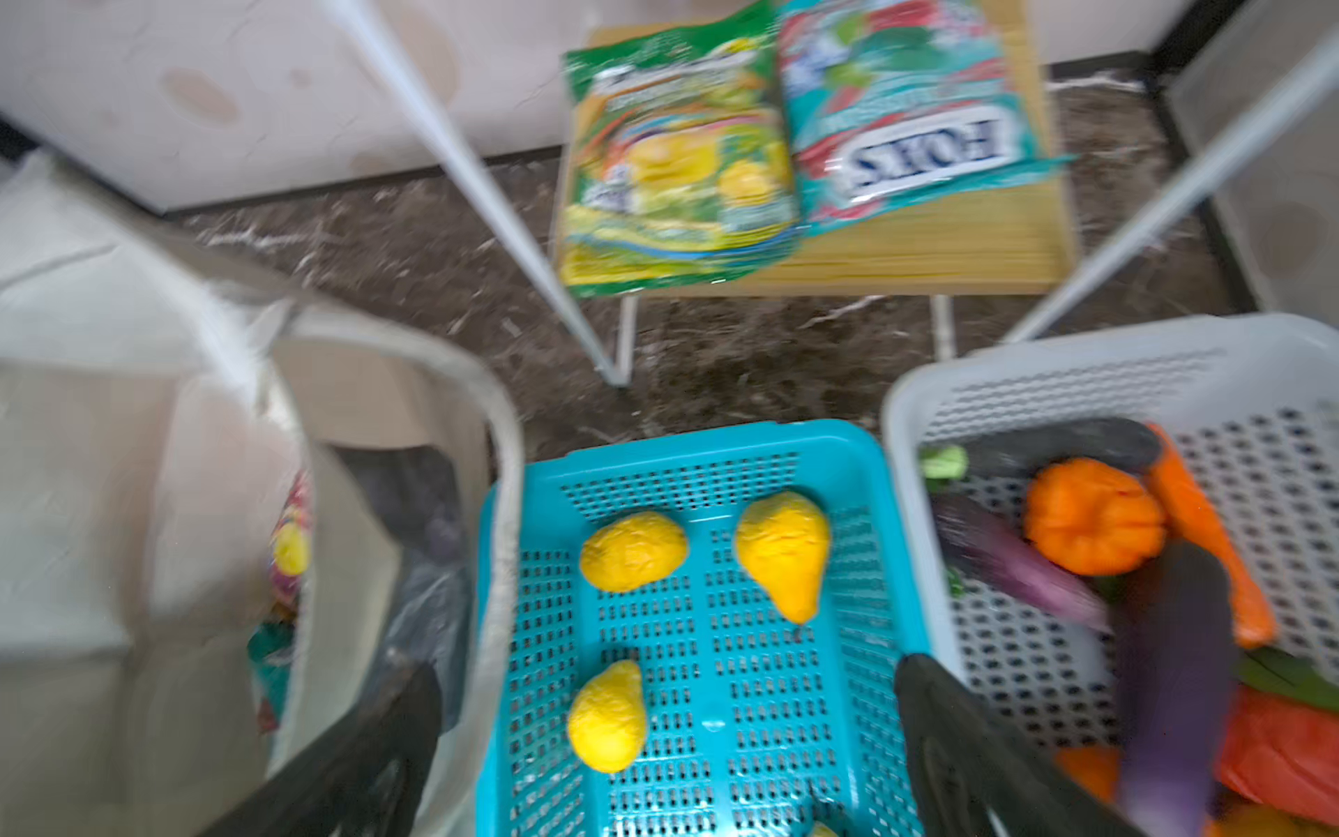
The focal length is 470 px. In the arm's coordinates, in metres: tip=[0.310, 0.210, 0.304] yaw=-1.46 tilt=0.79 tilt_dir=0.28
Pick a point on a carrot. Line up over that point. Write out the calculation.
Carrot: at (1192, 518)
Going straight down, the gripper lands at: (724, 600)
Error right in the image: about 0.322 m
Error up in the image: about 0.053 m
Image right, in the arm's axes = (cos(yaw), sin(yaw)) = (cos(-1.46), sin(-1.46)) = (0.111, -0.994)
Image up, in the arm's axes = (-sin(yaw), cos(yaw)) = (0.994, 0.111)
Move = error right * image right + error up * image up = 0.322 * (0.111, -0.994) + 0.053 * (0.994, 0.111) = (0.088, -0.314) m
Goal = tip + move = (0.310, 0.210) + (0.088, -0.314) = (0.398, -0.104) m
Length of the move = sqrt(0.088^2 + (-0.314)^2) = 0.326 m
Lined up before the move (within 0.02 m)? 0.326 >= 0.02, so no
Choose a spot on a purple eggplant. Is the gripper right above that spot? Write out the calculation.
Purple eggplant: at (983, 547)
Going straight down, the gripper lands at: (724, 600)
Error right in the image: about 0.173 m
Error up in the image: about 0.034 m
Image right, in the arm's axes = (cos(yaw), sin(yaw)) = (cos(-1.46), sin(-1.46)) = (0.111, -0.994)
Image up, in the arm's axes = (-sin(yaw), cos(yaw)) = (0.994, 0.111)
Move = error right * image right + error up * image up = 0.173 * (0.111, -0.994) + 0.034 * (0.994, 0.111) = (0.053, -0.168) m
Goal = tip + move = (0.310, 0.210) + (0.053, -0.168) = (0.363, 0.042) m
Length of the move = sqrt(0.053^2 + (-0.168)^2) = 0.176 m
Lined up (within 0.02 m)? 0.176 >= 0.02, so no
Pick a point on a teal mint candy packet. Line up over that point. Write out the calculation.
Teal mint candy packet: at (904, 106)
Going straight down, the gripper lands at: (724, 600)
Error right in the image: about 0.113 m
Error up in the image: about 0.243 m
Image right, in the arm's axes = (cos(yaw), sin(yaw)) = (cos(-1.46), sin(-1.46)) = (0.111, -0.994)
Image up, in the arm's axes = (-sin(yaw), cos(yaw)) = (0.994, 0.111)
Move = error right * image right + error up * image up = 0.113 * (0.111, -0.994) + 0.243 * (0.994, 0.111) = (0.254, -0.085) m
Goal = tip + move = (0.310, 0.210) + (0.254, -0.085) = (0.564, 0.125) m
Length of the move = sqrt(0.254^2 + (-0.085)^2) = 0.268 m
Lined up before the move (within 0.02 m)? 0.268 >= 0.02, so no
